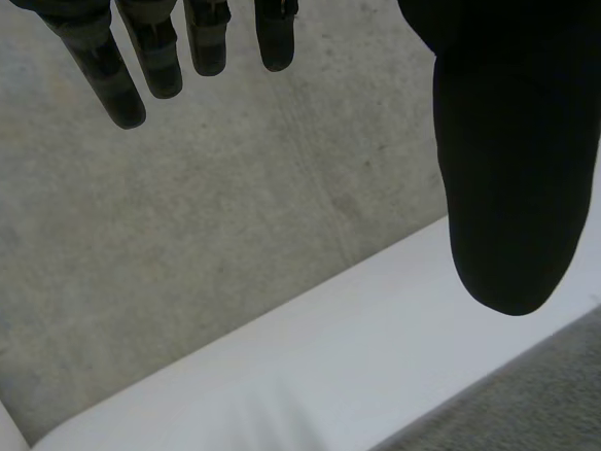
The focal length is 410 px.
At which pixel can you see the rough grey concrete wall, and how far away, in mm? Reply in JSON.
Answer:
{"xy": [218, 221], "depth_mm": 647}

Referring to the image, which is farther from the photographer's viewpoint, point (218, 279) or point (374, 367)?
point (218, 279)

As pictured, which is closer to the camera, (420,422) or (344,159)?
(420,422)

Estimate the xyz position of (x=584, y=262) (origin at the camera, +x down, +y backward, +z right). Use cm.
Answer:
(3.8, -42.0, 29.2)

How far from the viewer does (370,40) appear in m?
0.70

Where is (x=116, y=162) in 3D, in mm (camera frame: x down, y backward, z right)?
(-95, -597, -276)

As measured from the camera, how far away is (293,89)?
66.9cm

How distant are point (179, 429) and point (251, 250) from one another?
0.29 m

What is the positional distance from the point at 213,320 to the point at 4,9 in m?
0.54

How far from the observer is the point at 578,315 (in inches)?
13.69

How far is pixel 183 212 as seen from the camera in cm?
63.0

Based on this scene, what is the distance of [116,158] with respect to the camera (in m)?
0.60

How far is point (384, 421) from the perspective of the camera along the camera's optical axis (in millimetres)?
329

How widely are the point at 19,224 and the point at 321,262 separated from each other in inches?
18.33

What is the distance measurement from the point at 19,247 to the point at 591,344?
0.68 meters

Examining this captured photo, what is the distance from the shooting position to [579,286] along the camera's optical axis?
384 millimetres

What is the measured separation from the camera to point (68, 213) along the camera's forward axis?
22.94 inches
